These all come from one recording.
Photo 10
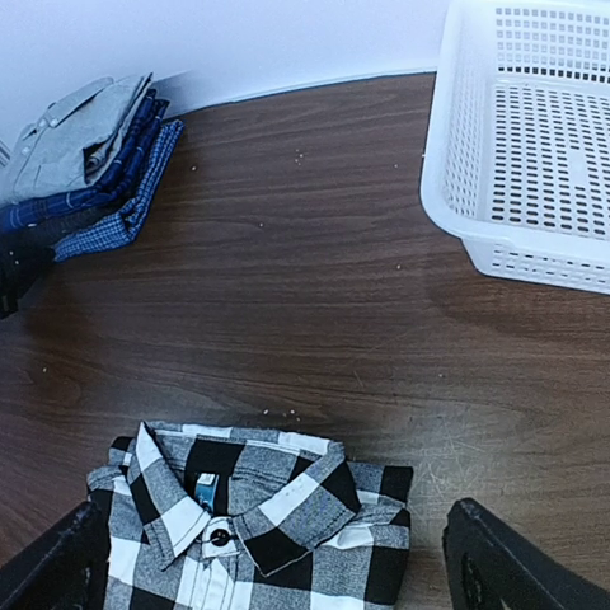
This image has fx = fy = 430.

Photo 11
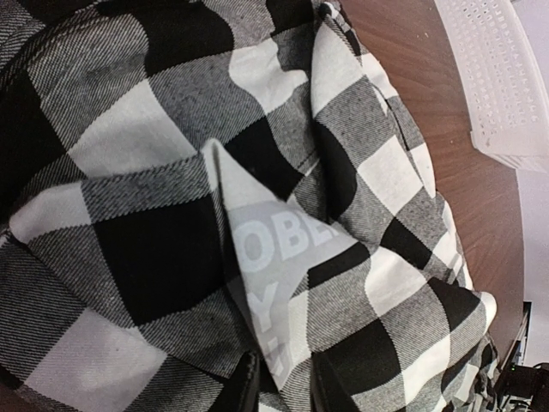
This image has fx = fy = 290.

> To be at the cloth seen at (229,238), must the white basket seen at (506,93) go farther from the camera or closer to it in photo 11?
closer
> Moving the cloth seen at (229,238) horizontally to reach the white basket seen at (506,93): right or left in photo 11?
right
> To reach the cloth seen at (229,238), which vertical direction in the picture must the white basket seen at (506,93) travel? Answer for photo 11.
down
